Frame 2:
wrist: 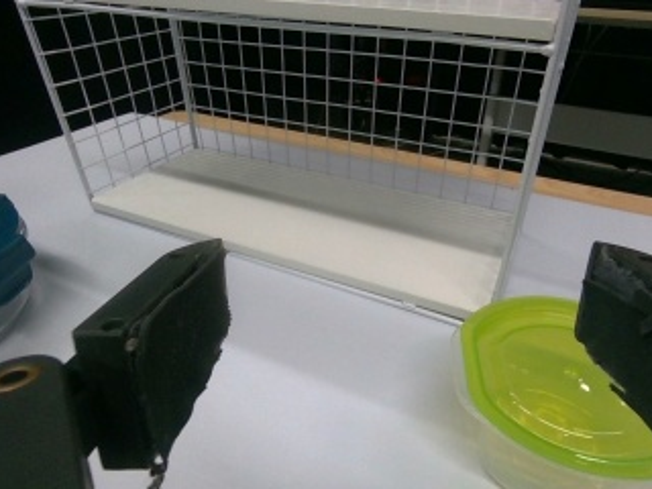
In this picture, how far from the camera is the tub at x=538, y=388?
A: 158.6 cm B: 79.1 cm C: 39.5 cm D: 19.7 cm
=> D
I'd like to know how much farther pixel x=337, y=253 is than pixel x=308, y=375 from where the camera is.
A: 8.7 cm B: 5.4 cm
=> A
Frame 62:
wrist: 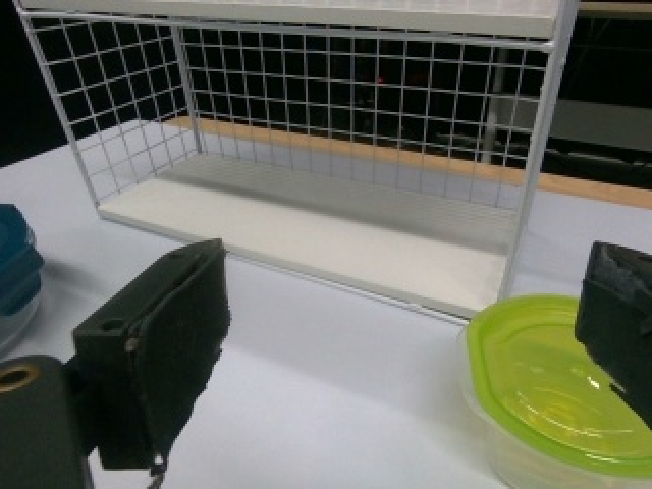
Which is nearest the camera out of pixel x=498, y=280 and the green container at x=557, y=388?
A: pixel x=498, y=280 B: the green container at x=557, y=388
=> B
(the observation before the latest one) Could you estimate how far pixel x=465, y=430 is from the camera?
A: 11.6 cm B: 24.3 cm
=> B
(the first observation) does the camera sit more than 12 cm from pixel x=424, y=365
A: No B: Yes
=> B
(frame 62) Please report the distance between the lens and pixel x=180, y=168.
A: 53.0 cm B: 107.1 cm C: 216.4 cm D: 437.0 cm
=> A
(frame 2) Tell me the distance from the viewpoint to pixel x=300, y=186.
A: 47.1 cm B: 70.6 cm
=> A
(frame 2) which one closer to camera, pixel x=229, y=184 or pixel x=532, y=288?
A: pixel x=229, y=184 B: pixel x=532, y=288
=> B
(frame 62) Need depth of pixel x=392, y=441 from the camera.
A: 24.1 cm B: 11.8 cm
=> A
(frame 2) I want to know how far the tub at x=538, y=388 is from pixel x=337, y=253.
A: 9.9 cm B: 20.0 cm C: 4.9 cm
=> B
